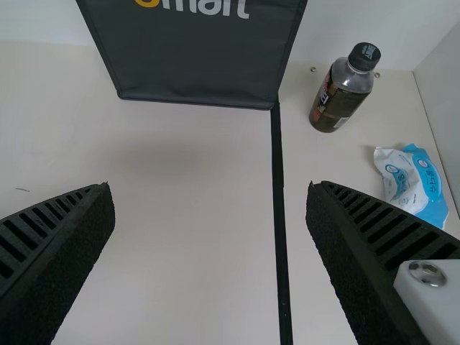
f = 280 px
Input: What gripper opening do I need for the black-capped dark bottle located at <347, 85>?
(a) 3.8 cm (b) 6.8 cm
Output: b
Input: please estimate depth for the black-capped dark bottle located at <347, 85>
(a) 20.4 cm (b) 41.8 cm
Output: b
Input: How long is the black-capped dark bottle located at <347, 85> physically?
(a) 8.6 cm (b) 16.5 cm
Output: b
